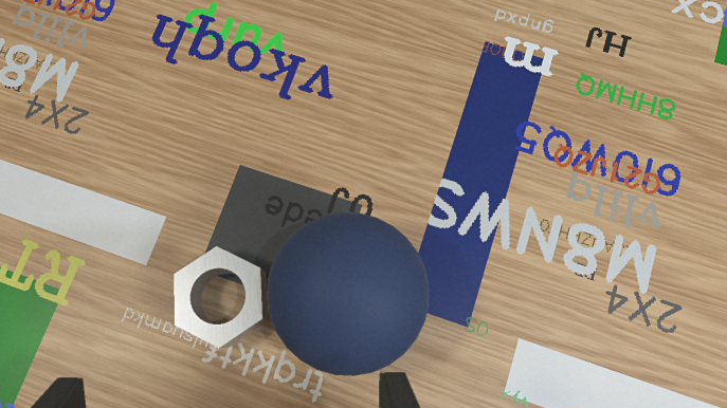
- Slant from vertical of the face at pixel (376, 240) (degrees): 53°
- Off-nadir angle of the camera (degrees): 14°
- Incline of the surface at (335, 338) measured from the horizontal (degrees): 37°
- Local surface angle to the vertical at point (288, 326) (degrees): 35°
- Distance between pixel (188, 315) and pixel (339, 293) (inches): 3.2 inches
